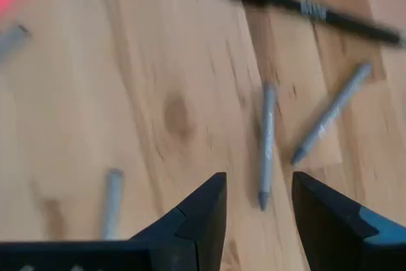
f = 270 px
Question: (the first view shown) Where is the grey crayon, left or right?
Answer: right

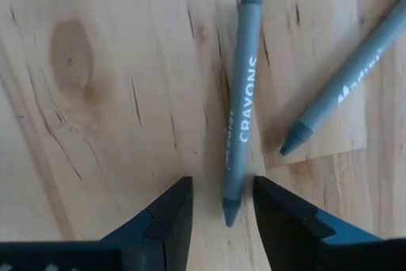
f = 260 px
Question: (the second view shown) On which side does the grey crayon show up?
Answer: right

